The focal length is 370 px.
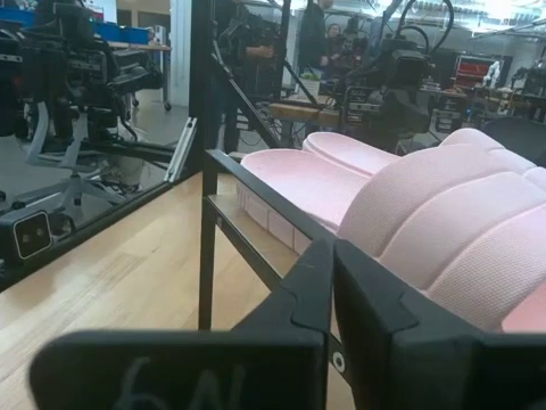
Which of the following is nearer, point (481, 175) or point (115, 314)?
point (481, 175)

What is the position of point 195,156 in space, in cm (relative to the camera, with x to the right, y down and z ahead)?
(-16.5, -10.4, 80.0)

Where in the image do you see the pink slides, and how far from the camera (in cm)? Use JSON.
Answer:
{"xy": [468, 228], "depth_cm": 12.9}

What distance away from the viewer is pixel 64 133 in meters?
0.78

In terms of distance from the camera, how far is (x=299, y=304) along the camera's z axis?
0.07 m

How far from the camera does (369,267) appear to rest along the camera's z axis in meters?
0.09

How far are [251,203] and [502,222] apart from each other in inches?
5.16

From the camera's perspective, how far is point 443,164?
15.8 cm

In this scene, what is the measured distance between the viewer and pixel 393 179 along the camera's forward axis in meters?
0.15

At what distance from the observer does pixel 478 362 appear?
0.122ft

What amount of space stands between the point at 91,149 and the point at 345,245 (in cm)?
89.5

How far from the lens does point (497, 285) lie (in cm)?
11.6

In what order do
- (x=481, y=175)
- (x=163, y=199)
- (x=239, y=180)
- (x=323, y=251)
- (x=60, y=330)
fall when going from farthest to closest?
(x=163, y=199) → (x=60, y=330) → (x=239, y=180) → (x=481, y=175) → (x=323, y=251)

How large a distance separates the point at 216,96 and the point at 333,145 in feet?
1.86

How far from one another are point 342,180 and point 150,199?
1.563ft

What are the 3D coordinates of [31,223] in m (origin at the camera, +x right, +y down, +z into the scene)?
(-0.264, 0.020, 0.418)

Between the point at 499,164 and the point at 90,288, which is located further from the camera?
the point at 90,288

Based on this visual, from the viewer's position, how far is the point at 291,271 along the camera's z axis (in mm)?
84
